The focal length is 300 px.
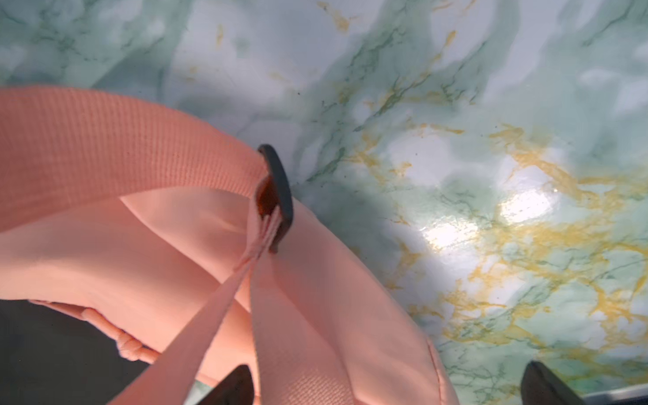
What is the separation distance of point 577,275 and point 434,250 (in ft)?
0.245

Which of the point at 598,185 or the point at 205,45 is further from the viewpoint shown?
the point at 205,45

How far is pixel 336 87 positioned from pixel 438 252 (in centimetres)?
9.6

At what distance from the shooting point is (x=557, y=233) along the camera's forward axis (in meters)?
0.129

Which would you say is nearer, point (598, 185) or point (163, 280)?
point (598, 185)

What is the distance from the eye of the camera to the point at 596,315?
134mm

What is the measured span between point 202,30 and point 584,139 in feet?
0.616

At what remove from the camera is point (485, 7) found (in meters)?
0.116

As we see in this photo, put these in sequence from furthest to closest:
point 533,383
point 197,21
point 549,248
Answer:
point 197,21
point 549,248
point 533,383

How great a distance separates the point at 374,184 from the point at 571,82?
0.098m

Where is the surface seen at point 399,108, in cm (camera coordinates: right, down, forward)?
(3.7, -4.2, 13.9)

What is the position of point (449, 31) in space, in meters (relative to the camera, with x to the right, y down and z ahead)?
(0.055, -0.070, 0.123)

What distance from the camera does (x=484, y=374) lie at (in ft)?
0.543

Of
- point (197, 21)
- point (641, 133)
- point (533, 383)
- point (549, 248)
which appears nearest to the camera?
point (533, 383)

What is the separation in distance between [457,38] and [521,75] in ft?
0.104

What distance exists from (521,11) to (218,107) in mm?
150

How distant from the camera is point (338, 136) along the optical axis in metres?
0.153

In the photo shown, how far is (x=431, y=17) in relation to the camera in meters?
0.124

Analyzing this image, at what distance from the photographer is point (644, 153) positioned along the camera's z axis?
0.108 metres

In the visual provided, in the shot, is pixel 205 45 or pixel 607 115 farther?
pixel 205 45

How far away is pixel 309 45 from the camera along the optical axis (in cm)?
14.6

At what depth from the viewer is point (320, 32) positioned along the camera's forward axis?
0.466 ft

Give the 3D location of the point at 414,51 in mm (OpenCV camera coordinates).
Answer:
(42, -64, 130)
